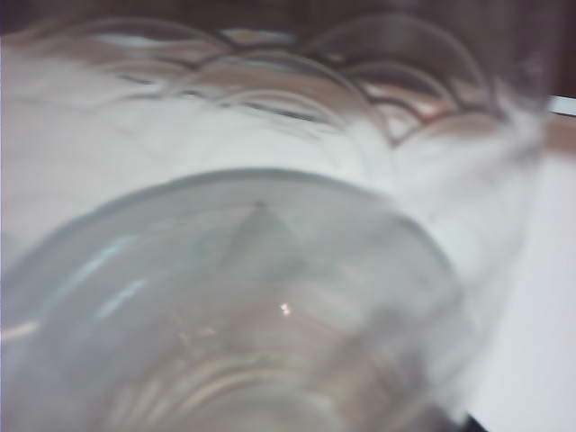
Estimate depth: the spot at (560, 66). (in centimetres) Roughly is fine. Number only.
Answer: 41
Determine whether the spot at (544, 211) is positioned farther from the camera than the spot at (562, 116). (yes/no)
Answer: no
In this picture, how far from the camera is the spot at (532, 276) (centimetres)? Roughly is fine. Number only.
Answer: 24
